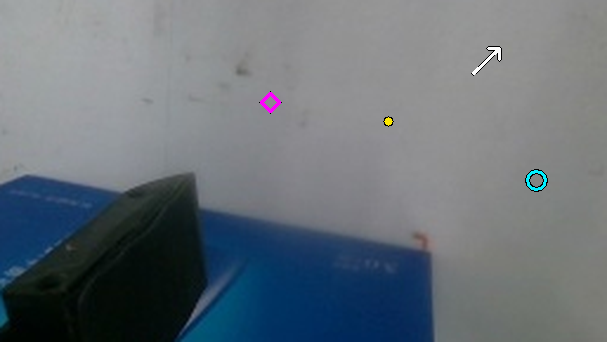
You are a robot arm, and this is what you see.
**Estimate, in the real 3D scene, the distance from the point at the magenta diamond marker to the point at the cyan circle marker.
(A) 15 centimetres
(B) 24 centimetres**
(A)

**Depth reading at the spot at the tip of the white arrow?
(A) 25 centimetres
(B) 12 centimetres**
(A)

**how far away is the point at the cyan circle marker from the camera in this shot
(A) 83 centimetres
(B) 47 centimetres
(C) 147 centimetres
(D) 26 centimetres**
(D)

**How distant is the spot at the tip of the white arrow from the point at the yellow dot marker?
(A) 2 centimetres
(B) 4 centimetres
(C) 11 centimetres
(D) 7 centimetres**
(D)

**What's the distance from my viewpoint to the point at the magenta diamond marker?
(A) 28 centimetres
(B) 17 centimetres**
(A)

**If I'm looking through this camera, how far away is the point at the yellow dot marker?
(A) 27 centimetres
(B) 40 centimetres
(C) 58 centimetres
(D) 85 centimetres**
(A)

